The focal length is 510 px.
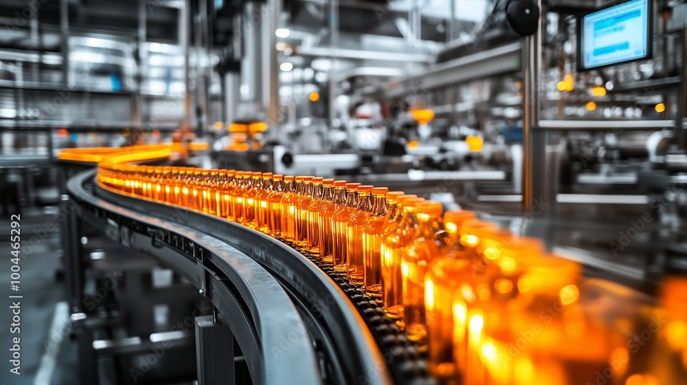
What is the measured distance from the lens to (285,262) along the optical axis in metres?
1.36

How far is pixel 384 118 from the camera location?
11.5m

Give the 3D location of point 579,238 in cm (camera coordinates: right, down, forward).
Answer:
(254, 50, 554)

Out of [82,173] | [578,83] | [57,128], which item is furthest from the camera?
[57,128]

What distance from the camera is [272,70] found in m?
6.99

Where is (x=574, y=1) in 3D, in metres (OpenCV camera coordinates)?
(2.08, -1.73, 4.63)

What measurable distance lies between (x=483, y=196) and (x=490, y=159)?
1186mm

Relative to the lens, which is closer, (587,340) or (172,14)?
(587,340)

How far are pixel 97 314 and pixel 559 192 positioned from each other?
198 inches

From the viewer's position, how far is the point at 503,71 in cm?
678

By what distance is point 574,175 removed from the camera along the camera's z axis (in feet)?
21.7

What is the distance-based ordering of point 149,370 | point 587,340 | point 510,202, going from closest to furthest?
point 587,340 < point 149,370 < point 510,202

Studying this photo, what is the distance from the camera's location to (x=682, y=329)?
0.61 metres

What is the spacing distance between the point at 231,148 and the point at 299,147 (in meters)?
1.00

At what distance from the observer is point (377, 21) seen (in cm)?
1415

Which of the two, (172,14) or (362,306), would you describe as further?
(172,14)

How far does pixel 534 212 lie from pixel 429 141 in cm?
851

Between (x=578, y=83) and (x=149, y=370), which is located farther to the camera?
(x=578, y=83)

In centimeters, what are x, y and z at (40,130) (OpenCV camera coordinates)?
(-559, -115, 948)

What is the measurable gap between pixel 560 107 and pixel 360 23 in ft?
31.5

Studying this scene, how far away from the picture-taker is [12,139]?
30.8ft

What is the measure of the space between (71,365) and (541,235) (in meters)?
2.98

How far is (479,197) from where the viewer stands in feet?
23.7
